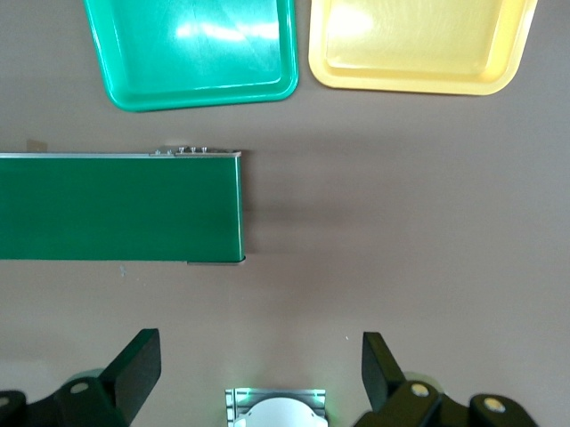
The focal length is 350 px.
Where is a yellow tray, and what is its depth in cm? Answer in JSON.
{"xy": [436, 46], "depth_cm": 44.4}
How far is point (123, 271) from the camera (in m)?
0.578
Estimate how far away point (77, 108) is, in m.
0.481
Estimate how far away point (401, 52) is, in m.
0.447
